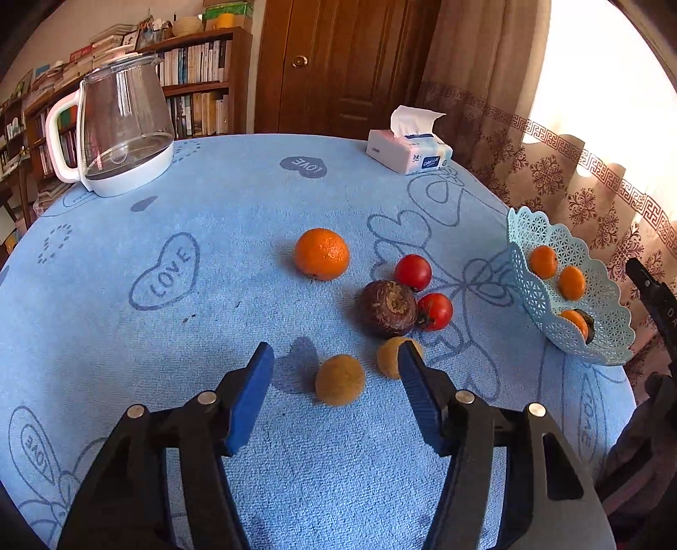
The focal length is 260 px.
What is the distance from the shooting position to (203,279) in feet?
0.580

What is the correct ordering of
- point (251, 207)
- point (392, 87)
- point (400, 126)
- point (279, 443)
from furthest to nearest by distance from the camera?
point (392, 87)
point (400, 126)
point (251, 207)
point (279, 443)

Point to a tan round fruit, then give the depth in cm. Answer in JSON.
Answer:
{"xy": [339, 379], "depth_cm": 12.5}

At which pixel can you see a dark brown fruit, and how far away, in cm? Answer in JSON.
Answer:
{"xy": [389, 307], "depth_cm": 16.1}

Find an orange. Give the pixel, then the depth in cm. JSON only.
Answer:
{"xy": [322, 253], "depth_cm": 17.4}

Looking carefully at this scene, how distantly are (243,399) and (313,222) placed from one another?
191mm

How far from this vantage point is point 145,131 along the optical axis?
0.230 m

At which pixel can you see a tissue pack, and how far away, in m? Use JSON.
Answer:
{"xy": [408, 148], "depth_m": 0.335}

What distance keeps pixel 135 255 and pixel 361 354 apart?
20.3 centimetres

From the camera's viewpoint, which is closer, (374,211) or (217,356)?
(217,356)

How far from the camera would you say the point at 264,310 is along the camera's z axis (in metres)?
0.169

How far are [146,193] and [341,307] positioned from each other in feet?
0.883

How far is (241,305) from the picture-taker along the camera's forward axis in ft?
0.553

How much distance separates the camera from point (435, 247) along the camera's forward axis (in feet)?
0.803

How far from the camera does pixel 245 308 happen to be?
0.168m

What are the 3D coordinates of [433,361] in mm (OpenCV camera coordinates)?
(66, 55, 160)

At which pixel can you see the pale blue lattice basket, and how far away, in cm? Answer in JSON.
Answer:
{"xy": [528, 279], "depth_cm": 16.6}

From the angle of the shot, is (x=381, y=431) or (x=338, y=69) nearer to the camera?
(x=381, y=431)

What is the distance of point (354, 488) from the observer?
0.331 ft

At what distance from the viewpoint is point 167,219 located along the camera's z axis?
21.2 cm

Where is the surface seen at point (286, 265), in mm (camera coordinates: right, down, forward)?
(-38, -11, 200)

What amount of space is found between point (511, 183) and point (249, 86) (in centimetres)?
121.6

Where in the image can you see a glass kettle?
[120,126]
